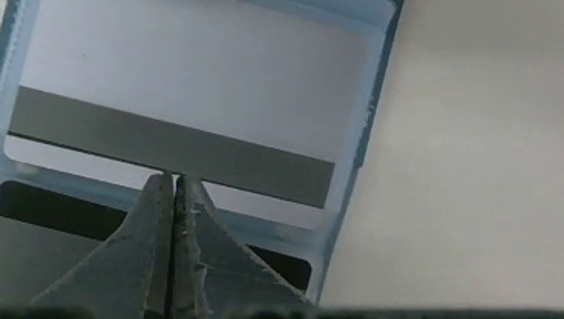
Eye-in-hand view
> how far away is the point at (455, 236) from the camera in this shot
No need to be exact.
About 21 cm from the camera.
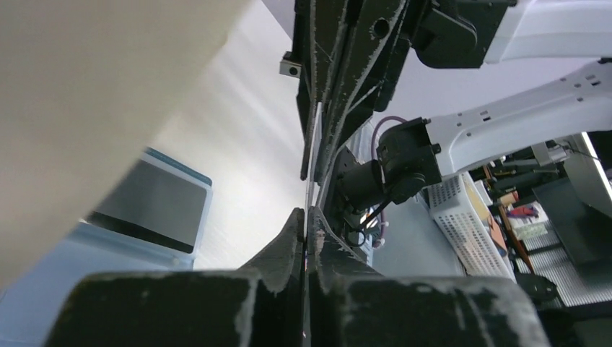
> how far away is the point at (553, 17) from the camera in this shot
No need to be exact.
About 25 cm from the camera.
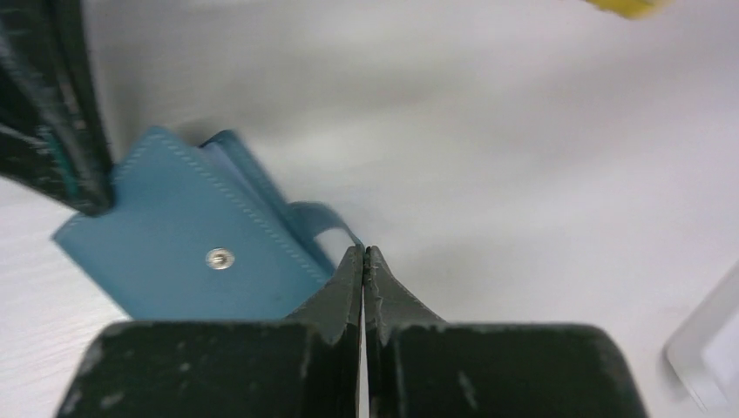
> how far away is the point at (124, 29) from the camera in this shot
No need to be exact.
About 16 cm from the camera.
